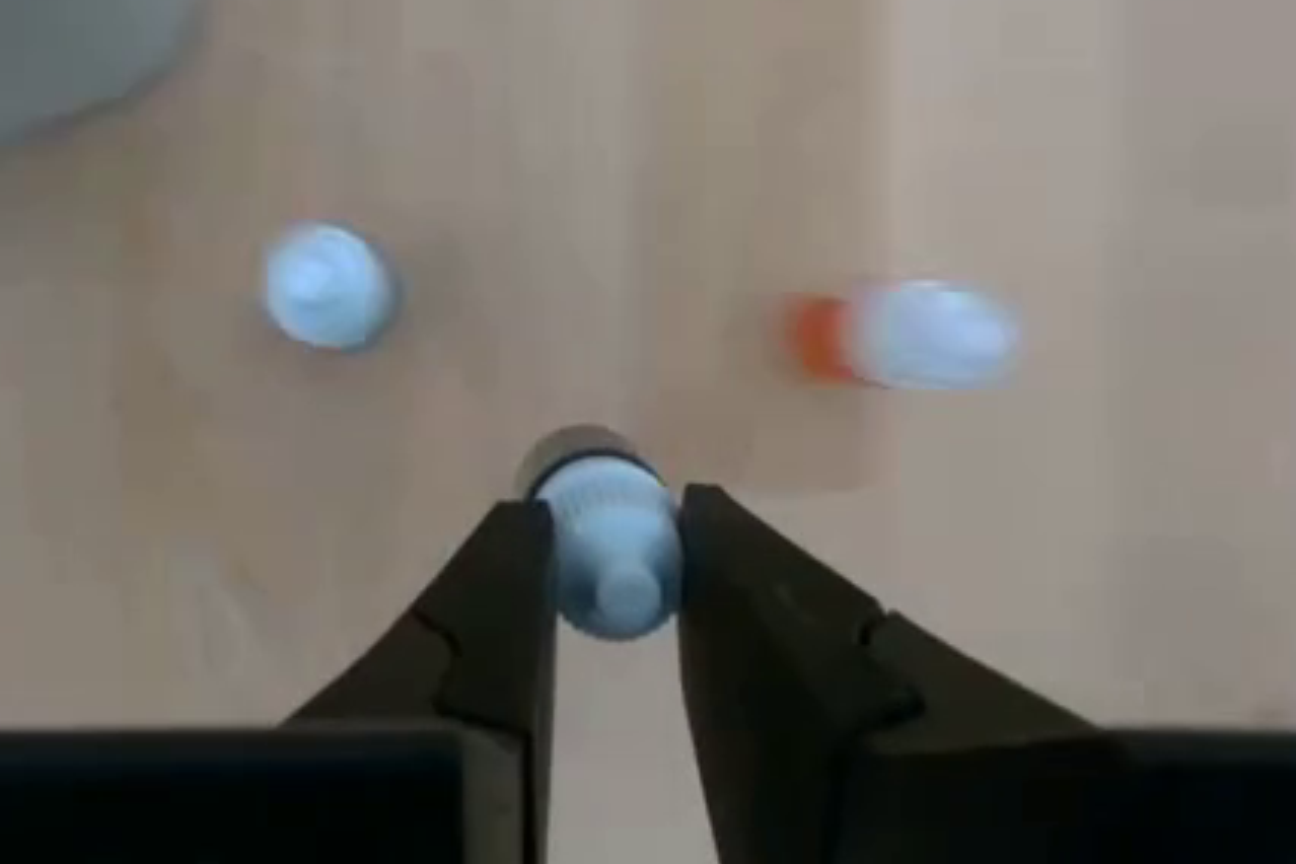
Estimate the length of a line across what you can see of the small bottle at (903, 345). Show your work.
Physical size ≈ 1.7 cm
Edge pixels: (903, 284), (903, 387)
Size in the image = 387 - 284 = 103 px
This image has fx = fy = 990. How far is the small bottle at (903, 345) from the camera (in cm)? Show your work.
Distance from the camera = focal length · physical size / size in the image = 990 · 1.7 / 103 = 16.3 cm
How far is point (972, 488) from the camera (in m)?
0.180
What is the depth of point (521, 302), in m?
0.174
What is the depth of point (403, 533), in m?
0.174
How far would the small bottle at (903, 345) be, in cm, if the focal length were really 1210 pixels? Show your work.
Distance from the camera = focal length · physical size / size in the image = 1210 · 1.7 / 103 = 20.0 cm
